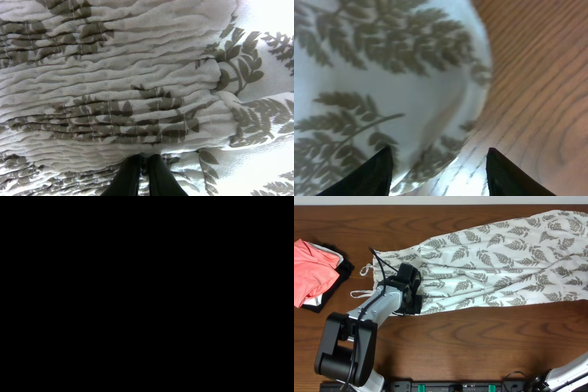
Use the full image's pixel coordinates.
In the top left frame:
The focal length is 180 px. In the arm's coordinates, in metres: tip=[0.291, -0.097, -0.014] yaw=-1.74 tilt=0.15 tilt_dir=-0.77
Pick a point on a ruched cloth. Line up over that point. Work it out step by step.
Ruched cloth: pixel (101, 82)
Where the gripper would land: (138, 160)
Error right in the picture ~ -0.017 m
Error up in the picture ~ 0.045 m
Picture right, in the arm's axes = (cos(yaw), sin(yaw)) = (cos(-1.74), sin(-1.74)) = (-0.168, -0.986)
Picture up, in the arm's axes = (-sin(yaw), cos(yaw)) = (0.986, -0.168)
Move = error right * picture right + error up * picture up = -0.017 * (-0.168, -0.986) + 0.045 * (0.986, -0.168) = (0.047, 0.009) m
Target = tip + move = (0.291, -0.097) + (0.047, 0.009) = (0.338, -0.088) m
Distance to move = sqrt(0.047**2 + 0.009**2) = 0.048 m
Already lined up (within 0.02 m)? 0.048 >= 0.02, so no
